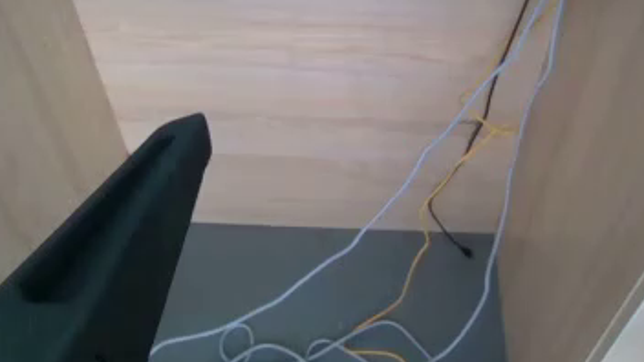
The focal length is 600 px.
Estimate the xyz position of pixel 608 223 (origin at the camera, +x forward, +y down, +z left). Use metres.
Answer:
(0.680, 0.051, -0.333)

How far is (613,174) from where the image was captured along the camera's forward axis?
666 millimetres

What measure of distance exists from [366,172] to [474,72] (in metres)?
0.312

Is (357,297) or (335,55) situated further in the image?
(357,297)

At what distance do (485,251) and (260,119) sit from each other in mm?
536

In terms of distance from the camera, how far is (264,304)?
4.059 ft

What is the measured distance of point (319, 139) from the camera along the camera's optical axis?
114.9 centimetres

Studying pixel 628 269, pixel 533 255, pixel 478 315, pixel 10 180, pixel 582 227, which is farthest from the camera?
pixel 478 315

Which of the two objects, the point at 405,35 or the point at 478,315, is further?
the point at 478,315

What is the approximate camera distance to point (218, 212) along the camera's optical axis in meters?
1.344

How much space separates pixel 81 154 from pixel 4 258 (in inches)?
8.99

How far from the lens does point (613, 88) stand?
0.672m

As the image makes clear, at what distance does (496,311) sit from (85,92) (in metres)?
0.836

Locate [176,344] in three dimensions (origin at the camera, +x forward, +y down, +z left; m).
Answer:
(1.201, 0.302, 0.261)

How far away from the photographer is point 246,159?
1.215m

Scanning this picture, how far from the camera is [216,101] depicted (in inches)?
43.77

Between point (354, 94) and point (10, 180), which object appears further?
point (354, 94)

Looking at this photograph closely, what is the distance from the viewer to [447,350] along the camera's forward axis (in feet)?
3.760

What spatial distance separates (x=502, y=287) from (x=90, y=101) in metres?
0.816

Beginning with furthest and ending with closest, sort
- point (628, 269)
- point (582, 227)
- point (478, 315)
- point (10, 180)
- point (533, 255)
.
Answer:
point (478, 315)
point (533, 255)
point (10, 180)
point (582, 227)
point (628, 269)

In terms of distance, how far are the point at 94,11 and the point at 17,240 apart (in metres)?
0.362

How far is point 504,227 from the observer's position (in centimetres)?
120.4

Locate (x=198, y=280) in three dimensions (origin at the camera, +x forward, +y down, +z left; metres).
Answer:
(1.279, 0.197, 0.237)
